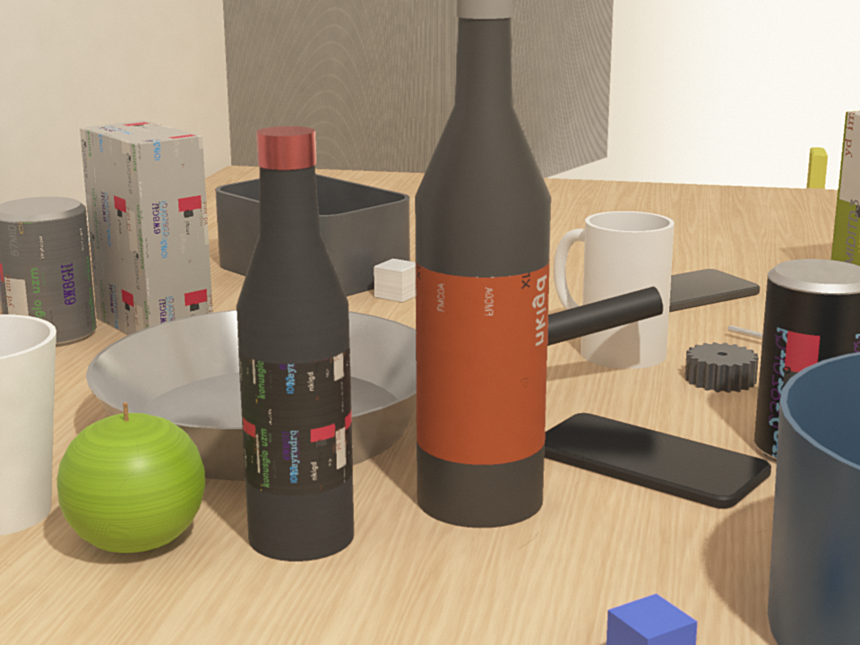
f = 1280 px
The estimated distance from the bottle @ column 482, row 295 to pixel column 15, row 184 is 66 centimeters.
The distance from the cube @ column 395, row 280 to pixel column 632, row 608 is 59 centimeters.
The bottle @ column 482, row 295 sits 69 centimeters from the camera.
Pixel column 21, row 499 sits 73 centimeters from the camera.
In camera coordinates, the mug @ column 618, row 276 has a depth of 97 centimeters.
